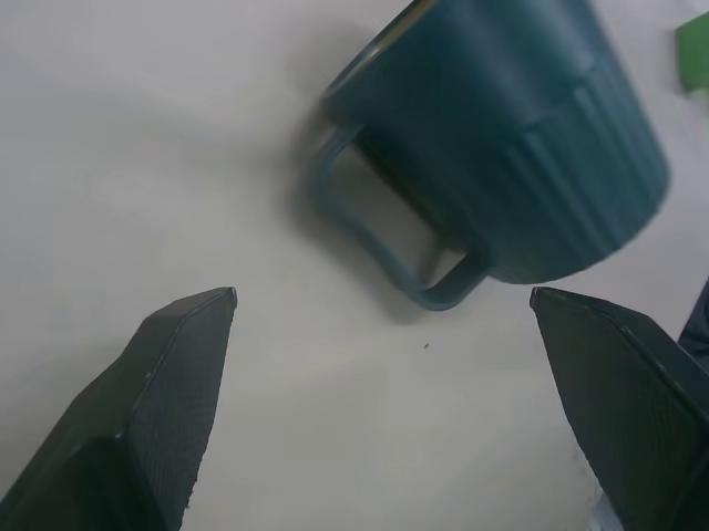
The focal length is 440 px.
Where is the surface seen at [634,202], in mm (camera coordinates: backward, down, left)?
(-144, -21, -93)

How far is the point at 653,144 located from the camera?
0.144m

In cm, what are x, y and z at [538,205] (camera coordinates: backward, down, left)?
(-14.2, -2.0, -6.0)

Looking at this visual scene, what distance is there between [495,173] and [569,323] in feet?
0.221

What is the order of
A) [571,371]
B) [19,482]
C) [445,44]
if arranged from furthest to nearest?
[445,44], [571,371], [19,482]

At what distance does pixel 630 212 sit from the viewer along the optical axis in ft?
0.475

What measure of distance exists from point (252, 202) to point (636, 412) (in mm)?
112

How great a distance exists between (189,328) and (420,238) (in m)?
0.111

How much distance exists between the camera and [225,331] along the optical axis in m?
0.096

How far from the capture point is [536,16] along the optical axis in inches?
4.74

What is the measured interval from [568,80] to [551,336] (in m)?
0.081

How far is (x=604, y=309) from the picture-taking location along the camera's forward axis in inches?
2.95

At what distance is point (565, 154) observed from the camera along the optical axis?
133 mm

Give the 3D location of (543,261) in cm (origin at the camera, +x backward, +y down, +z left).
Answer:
(-15.5, -0.2, -6.7)

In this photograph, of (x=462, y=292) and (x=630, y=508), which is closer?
(x=630, y=508)

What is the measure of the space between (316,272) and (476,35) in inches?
3.37

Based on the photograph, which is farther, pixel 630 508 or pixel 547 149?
pixel 547 149

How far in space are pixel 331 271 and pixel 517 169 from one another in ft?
0.224

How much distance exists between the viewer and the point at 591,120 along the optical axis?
0.131m

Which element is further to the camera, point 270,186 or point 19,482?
point 270,186

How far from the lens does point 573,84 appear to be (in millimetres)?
127

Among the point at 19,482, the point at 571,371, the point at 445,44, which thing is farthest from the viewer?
the point at 445,44

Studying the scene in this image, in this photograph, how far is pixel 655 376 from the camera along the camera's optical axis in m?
0.062
